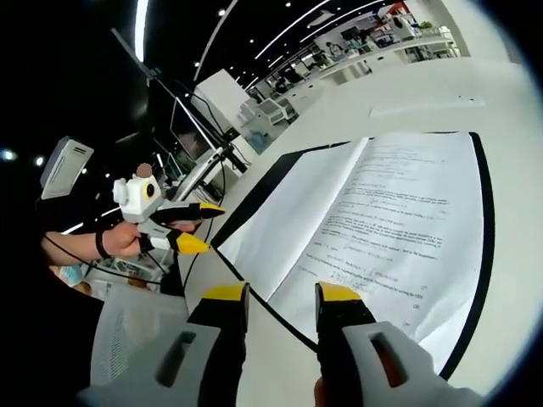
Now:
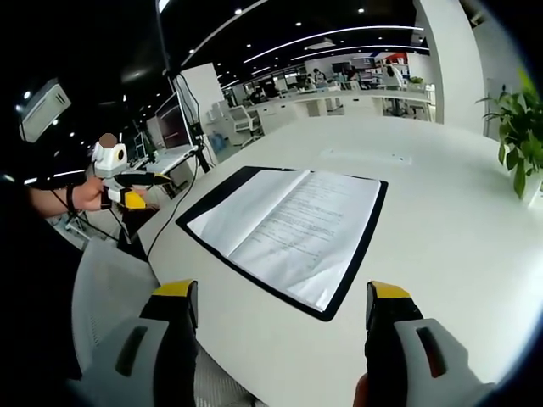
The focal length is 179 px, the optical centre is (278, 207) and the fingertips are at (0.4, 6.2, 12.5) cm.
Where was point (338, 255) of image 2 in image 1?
[459, 290]
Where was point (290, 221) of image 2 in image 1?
[362, 229]
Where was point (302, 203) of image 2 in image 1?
[374, 190]
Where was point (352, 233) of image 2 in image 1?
[469, 237]
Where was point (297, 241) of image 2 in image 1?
[381, 268]
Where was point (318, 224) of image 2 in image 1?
[411, 226]
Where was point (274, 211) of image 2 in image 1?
[331, 213]
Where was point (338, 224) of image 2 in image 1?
[443, 220]
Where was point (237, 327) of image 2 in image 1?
out of view
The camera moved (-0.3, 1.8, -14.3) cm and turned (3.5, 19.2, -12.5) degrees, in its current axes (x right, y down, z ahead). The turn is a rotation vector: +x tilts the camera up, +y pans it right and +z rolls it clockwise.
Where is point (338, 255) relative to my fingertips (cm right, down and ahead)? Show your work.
Match in image 1: (459, 290)
Lens distortion: too large to triangulate
Depth by eye ~ 23.9 cm
Right of the camera ~ 8.6 cm
Down from the camera ~ 6.9 cm
Offset = (right, down, depth) - fingertips = (8.6, 6.9, 23.9) - (0.4, 6.2, 12.5) = (8.2, 0.7, 11.4) cm
Between the fingers? no
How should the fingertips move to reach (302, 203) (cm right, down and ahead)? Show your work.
Match in image 1: (374, 190)
Lens distortion: noticeable, but triangulation still works here
Corrected for the turn = (374, 190) rotated by (-3.5, -19.2, 12.5) degrees = (307, 215)
Shift in y = 215 - 203 = 12 px
Pixels from centre = 215 - 207 = 8 px
Depth = (focal length * move down - pixels from centre * move ahead) / shift = (179 * 1.8 - 8 * (-14.3)) / 12 = (322.2 - (-114.4)) / 12 = 436.6 / 12 = 36.4 cm
Right of the camera = (x - centre x) * depth / focal length = (302 - 278) * 36.4 / 179 = 4.9 cm
Down from the camera = (y - centre y) * depth / focal length = (203 - 207) * 36.4 / 179 = -0.8 cm
Offset = (right, down, depth) - fingertips = (4.9, -0.8, 36.4) - (0.4, 6.2, 12.5) = (4.5, -7.0, 23.9) cm
Between the fingers? no
